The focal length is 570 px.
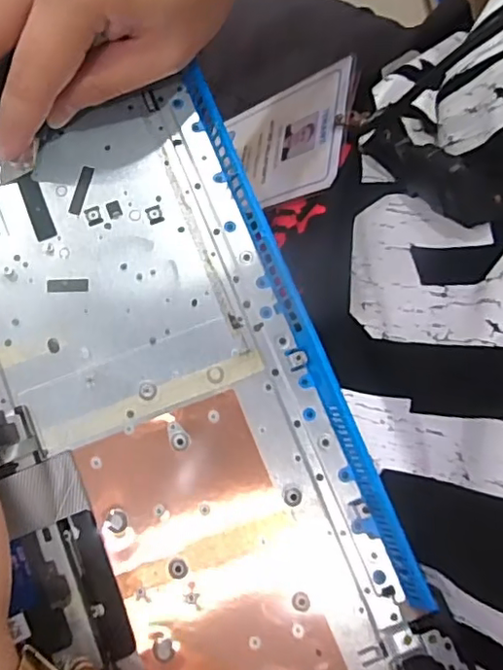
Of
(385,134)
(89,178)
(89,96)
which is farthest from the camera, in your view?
(385,134)

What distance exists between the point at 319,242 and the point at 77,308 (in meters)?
0.157

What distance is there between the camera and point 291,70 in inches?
18.00

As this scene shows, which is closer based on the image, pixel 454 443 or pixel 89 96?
pixel 89 96

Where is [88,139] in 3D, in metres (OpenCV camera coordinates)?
(-0.082, -0.098, 0.264)

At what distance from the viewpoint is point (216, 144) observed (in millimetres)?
278

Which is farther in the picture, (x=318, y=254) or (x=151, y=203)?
(x=318, y=254)

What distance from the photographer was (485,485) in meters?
0.255

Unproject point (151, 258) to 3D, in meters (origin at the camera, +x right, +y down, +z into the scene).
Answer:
(-0.050, -0.038, 0.267)

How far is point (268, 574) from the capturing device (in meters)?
0.268

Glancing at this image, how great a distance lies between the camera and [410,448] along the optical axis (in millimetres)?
309

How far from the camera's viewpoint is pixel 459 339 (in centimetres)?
27.9

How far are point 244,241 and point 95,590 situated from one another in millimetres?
171

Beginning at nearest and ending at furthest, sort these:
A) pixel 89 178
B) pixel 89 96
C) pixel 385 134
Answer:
pixel 89 96 < pixel 89 178 < pixel 385 134

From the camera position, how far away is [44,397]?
251 mm

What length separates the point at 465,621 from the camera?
28.2cm

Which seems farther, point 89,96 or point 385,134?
point 385,134

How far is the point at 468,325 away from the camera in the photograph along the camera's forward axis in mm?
276

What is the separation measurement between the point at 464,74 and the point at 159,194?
146 millimetres

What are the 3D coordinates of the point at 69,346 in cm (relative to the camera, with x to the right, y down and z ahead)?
(-8.6, 0.5, 25.5)

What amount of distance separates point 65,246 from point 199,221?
6.6 centimetres

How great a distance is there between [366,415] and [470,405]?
6.0 centimetres

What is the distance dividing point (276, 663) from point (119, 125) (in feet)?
0.832
